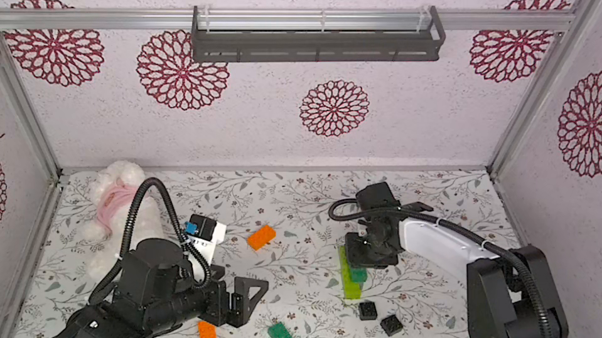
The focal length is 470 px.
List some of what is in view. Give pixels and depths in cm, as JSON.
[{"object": "black small lego", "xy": [392, 325], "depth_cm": 93.5}]
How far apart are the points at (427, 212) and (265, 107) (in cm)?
53.5
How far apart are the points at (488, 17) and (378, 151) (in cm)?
40.9
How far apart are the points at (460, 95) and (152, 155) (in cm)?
78.4
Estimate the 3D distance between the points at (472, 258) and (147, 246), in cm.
40.0
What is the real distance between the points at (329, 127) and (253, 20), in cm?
35.3
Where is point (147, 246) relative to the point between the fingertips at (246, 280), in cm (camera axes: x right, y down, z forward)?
-11.7, -6.4, -16.4
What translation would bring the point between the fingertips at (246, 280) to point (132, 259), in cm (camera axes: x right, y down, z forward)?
-12.7, -5.2, -19.3
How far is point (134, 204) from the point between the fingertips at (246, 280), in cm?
25.5
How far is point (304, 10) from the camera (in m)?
0.940
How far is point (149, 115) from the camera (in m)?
1.147
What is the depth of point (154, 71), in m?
1.057
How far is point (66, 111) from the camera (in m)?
1.131
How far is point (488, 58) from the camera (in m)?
1.038
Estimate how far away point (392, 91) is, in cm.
110.9
